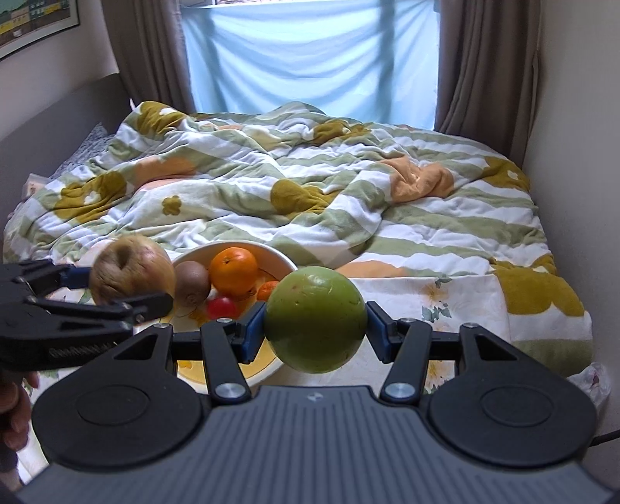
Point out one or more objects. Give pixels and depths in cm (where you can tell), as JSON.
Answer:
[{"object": "quilt", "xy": [310, 186]}, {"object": "bowl", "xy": [285, 264]}, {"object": "green fruit", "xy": [315, 318], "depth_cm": 10.8}]

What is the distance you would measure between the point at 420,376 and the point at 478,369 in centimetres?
1.6

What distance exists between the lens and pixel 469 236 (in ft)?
2.054

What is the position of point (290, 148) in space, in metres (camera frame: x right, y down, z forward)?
(-0.084, -0.319, 0.996)

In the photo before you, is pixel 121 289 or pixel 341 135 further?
pixel 341 135

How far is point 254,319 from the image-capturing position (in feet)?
0.361

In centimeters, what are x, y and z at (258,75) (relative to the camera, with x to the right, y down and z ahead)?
(-28.4, -84.2, 130.7)

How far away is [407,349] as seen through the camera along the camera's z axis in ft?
0.251

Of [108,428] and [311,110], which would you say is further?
[311,110]

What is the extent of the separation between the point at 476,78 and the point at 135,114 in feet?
4.641

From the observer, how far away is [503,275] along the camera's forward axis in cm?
45.3

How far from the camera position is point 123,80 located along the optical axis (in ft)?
3.943

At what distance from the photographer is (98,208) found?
2.663ft

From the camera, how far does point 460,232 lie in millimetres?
646

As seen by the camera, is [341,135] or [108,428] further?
[341,135]

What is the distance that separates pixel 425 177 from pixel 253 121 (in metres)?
0.751

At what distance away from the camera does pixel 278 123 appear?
1095mm

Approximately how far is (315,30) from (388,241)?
1088 mm
